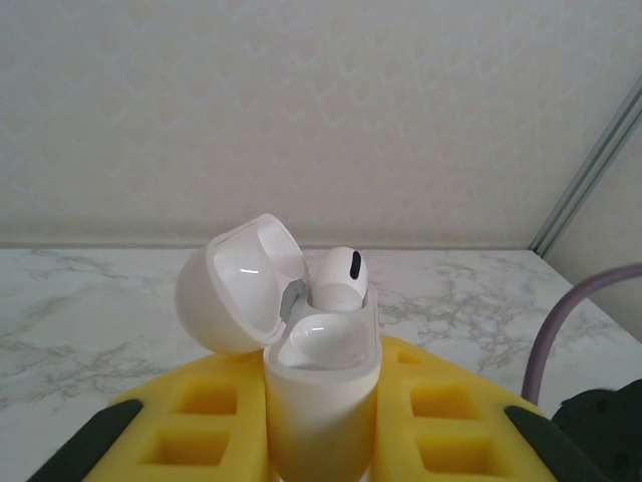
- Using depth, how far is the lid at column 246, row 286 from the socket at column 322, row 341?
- ~1.9 centimeters
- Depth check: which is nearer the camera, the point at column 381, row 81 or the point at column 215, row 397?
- The point at column 215, row 397
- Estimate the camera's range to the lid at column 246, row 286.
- ~7.3 centimeters
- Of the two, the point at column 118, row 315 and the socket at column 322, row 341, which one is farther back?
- The point at column 118, row 315
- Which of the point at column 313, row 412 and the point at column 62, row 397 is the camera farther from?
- The point at column 62, row 397
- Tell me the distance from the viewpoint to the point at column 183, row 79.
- ~46.9 centimeters
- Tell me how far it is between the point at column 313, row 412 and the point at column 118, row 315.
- ~45.6 centimeters
